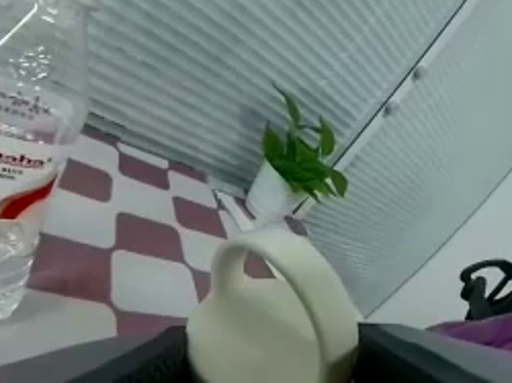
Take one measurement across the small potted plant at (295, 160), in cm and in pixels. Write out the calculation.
Real span ≈ 14.3 cm
Endpoints: (263, 152), (336, 170)
Span in the image = √((336 - 263)² + (170 - 152)²) = 75 px
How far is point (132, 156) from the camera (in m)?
0.46
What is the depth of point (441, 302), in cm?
138.4
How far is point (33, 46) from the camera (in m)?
0.10
